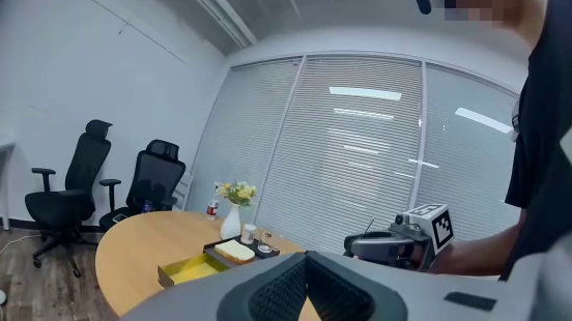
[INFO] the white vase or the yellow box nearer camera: the yellow box
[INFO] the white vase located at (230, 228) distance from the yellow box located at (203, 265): 27.3 cm
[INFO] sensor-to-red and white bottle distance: 93.4 cm
